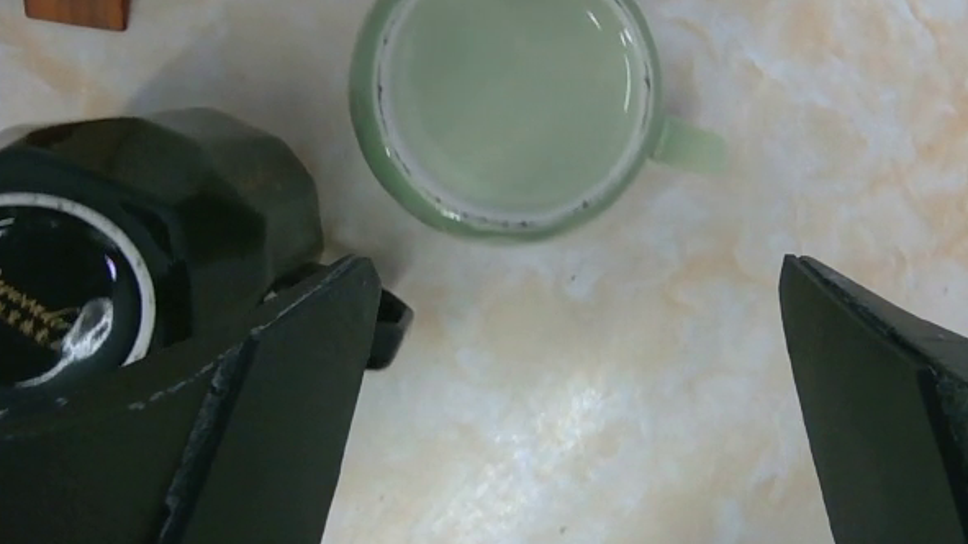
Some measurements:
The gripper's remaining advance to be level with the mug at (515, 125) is 1.8 inches.
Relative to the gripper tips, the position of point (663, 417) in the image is lower.
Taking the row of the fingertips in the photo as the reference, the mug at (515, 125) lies above it.
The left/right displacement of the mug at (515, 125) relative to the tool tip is 0.6 inches to the left.
